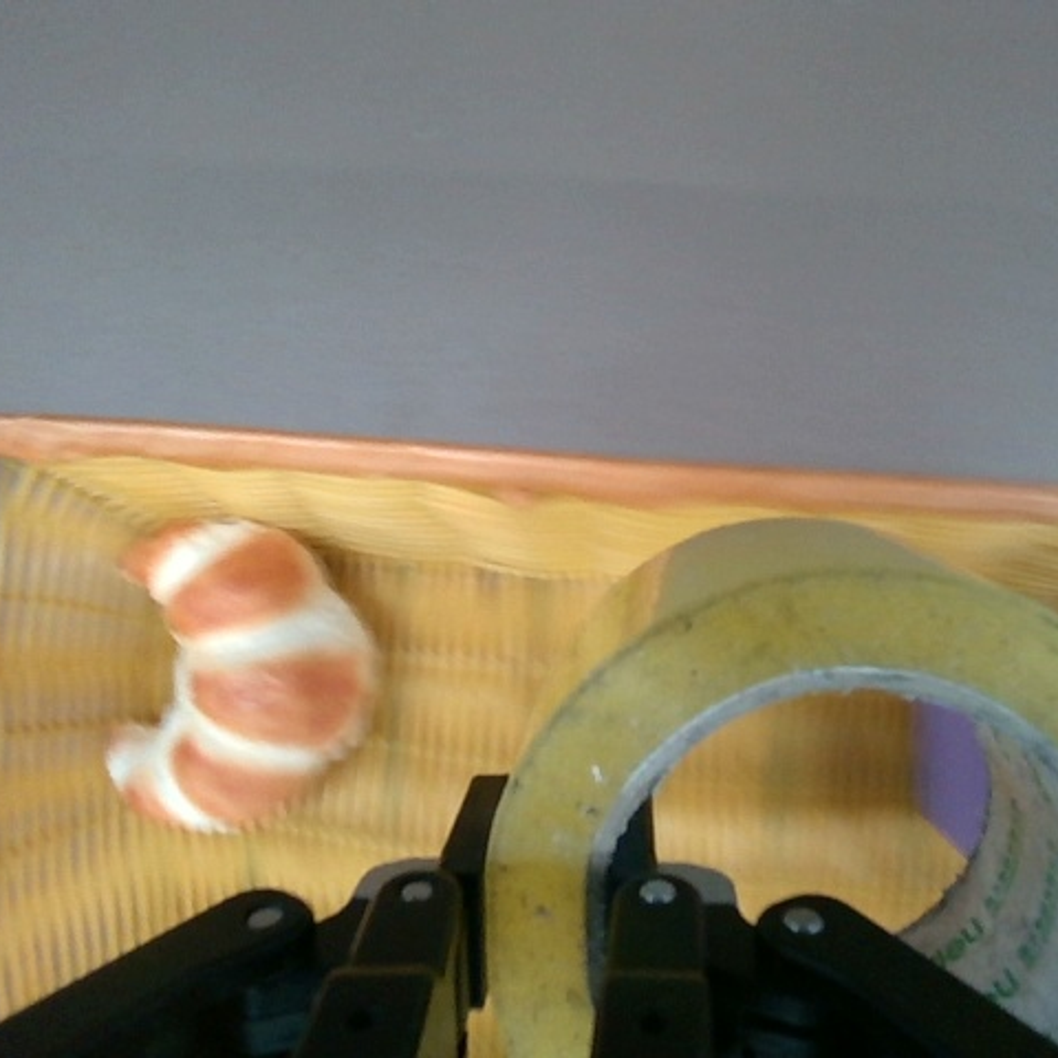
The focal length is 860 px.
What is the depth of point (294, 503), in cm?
25.8
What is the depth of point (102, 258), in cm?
29.4
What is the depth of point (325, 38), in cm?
29.1
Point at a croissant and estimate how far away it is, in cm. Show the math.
Position in the image: (278, 660)
Edges: (233, 830), (258, 525)
Size in the image = √((258 − 233)² + (830 − 525)²) = 306 px
Actual size ≈ 9.4 cm
Distance = focal length × actual size / size in the image = 860 × 9.4 / 306 = 26.4 cm
